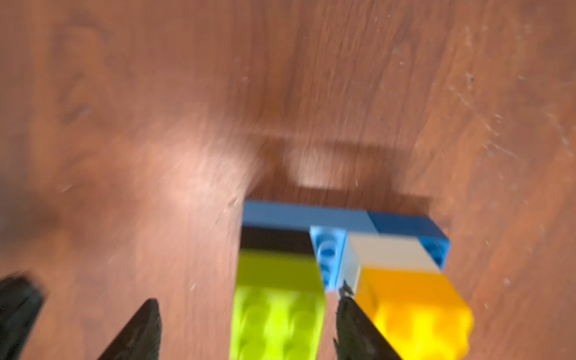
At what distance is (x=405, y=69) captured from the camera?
129 millimetres

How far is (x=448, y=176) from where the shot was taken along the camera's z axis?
0.15m

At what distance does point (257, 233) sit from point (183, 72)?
7.2cm

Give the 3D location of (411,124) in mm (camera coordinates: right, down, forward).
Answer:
(56, -24, 140)

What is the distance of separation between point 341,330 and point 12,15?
165 mm

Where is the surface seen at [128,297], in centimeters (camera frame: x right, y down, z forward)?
(-9.3, 6.3, 16.6)

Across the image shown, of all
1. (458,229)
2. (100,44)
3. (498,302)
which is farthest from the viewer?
(498,302)

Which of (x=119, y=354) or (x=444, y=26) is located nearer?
(x=119, y=354)

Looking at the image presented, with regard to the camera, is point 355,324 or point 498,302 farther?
point 498,302

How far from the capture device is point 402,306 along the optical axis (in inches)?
4.12

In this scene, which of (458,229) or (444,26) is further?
(458,229)

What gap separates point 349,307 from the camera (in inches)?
3.72

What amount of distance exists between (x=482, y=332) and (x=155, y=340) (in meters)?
0.19

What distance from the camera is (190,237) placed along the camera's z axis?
0.15 metres

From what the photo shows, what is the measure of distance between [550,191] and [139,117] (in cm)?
20.1

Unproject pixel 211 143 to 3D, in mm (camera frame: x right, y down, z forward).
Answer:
(-37, -16, 134)

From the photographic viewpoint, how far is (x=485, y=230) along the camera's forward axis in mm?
167

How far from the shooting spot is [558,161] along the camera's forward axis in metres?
0.15

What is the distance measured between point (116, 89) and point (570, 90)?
7.86 inches

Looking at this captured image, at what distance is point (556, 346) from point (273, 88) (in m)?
0.23

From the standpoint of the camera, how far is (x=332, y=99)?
0.432 feet

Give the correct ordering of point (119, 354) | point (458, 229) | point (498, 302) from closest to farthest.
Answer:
point (119, 354) < point (458, 229) < point (498, 302)

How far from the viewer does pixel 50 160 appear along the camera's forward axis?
12.9cm
